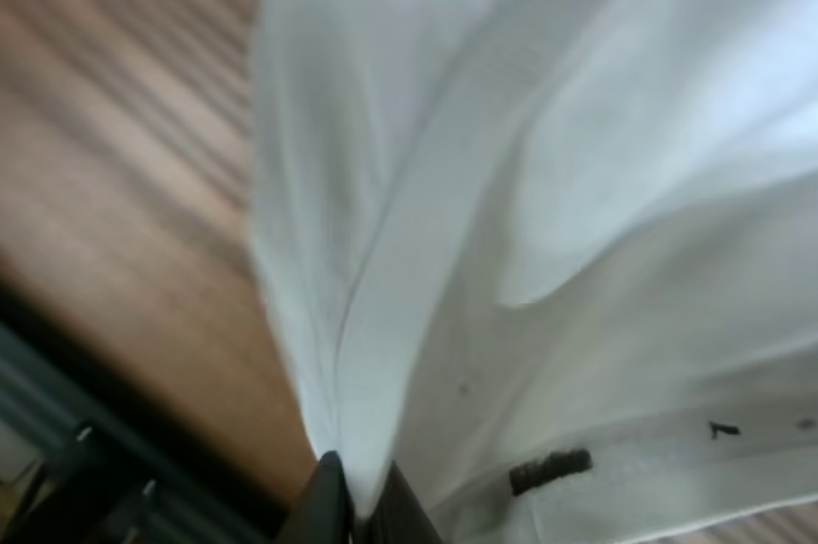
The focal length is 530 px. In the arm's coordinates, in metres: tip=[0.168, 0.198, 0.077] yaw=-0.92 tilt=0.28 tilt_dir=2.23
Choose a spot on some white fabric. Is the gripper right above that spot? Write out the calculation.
White fabric: pixel (576, 194)
Going straight down, the gripper lands at: (437, 290)
Error right in the picture ≈ 0.036 m
Error up in the picture ≈ 0.031 m
Picture right, in the arm's axes = (cos(yaw), sin(yaw)) = (cos(-0.92), sin(-0.92)) = (0.606, -0.796)
Picture up, in the arm's axes = (-sin(yaw), cos(yaw)) = (0.796, 0.606)
Move = error right × picture right + error up × picture up = 0.036 × (0.606, -0.796) + 0.031 × (0.796, 0.606) = (0.046, -0.010) m
Goal = tip + move = (0.168, 0.198) + (0.046, -0.010) = (0.214, 0.188) m
Distance to move = √(0.046² + (-0.010)²) = 0.047 m
Lined up (within 0.02 m)? 0.047 ≥ 0.02, so no
